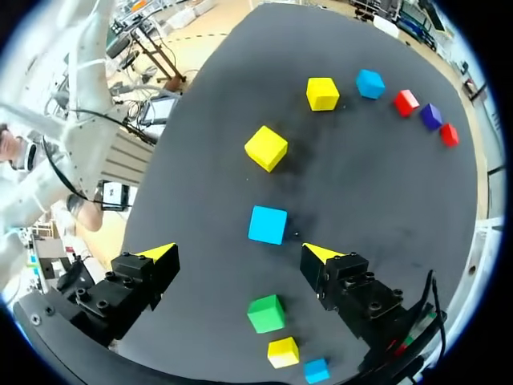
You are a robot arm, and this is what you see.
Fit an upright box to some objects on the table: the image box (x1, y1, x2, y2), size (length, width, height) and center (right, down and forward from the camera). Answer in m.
green cube: [248, 295, 285, 334], [0.034, 0.032, 0.030], [0.015, 0.128, 0.146] m
yellow cube: [306, 78, 340, 111], [0.035, 0.031, 0.030], [0.080, -0.114, 0.169] m

